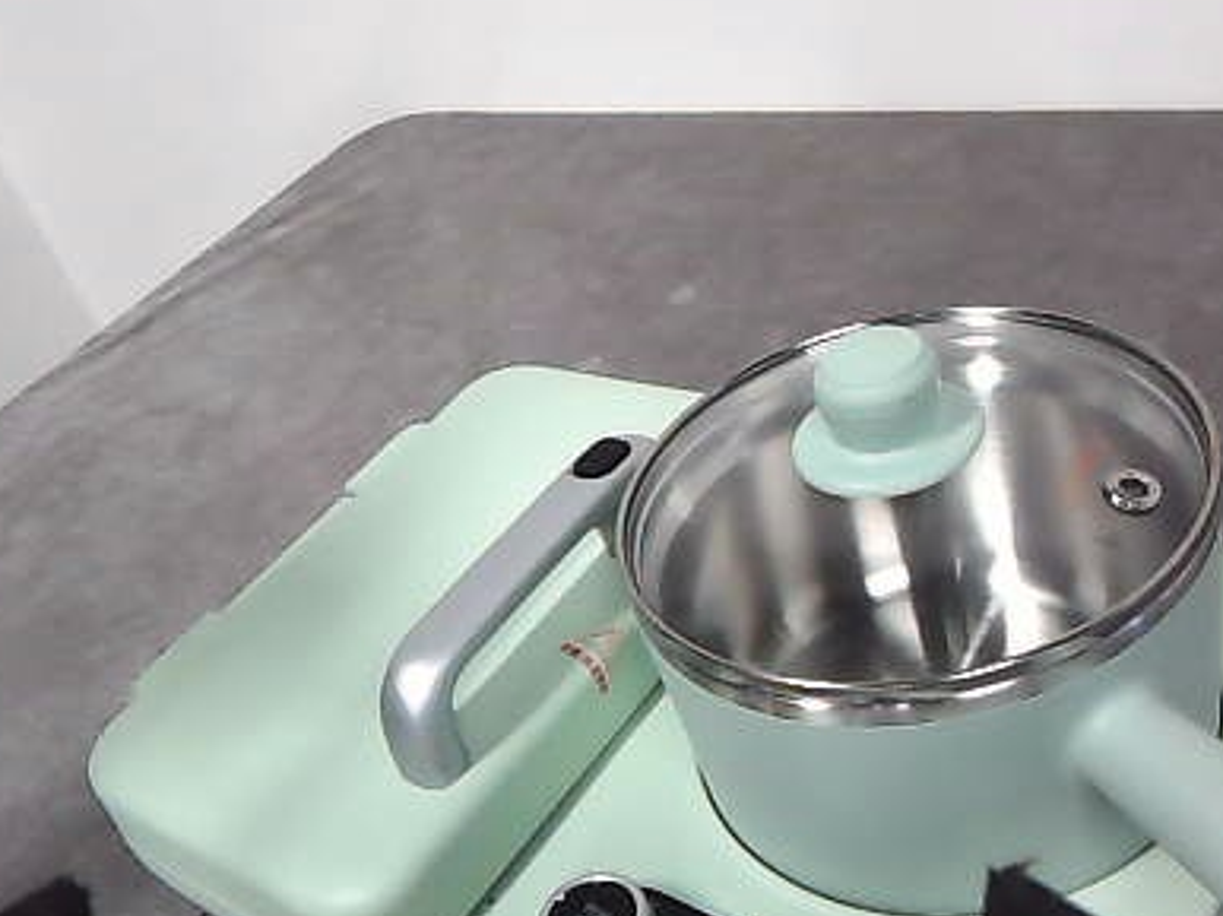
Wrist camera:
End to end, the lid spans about fifteen centimetres.
